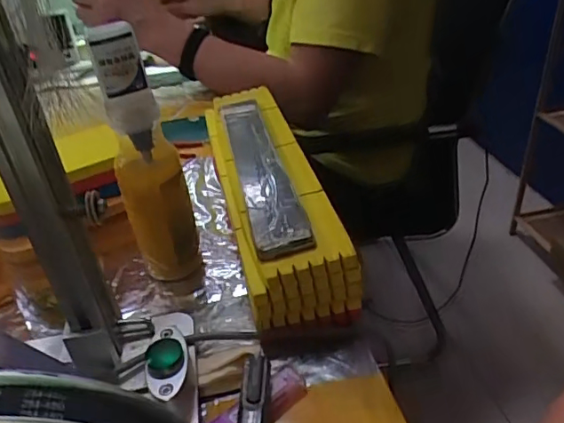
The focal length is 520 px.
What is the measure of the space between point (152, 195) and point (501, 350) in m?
1.255

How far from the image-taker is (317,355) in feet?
1.257

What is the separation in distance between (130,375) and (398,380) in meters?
1.107

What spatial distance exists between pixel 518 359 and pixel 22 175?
1.440 meters

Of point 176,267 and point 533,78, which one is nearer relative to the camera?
point 176,267

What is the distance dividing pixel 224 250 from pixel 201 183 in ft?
0.479

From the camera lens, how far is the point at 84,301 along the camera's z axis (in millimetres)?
329

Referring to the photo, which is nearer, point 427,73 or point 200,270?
point 200,270

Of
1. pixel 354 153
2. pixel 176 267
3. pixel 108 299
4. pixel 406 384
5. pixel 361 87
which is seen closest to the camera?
pixel 108 299

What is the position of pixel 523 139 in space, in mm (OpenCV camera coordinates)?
(699, -207, 1510)

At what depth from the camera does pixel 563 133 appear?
1.558 m

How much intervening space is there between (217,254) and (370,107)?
0.532 metres

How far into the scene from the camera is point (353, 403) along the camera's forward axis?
1.135 ft

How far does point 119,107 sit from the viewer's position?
0.389m

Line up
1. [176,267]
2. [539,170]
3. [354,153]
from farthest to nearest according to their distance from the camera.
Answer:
[539,170], [354,153], [176,267]

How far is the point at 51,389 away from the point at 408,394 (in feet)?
4.398

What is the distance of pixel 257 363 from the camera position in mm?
350

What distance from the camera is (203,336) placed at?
37.6 cm

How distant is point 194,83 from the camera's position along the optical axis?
2.930ft

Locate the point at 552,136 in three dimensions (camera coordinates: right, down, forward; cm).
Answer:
(80.8, -22.4, 155.7)

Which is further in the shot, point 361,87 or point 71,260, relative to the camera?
point 361,87

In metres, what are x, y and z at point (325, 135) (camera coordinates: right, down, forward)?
(0.080, -0.139, 0.956)

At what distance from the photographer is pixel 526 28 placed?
123.5 cm
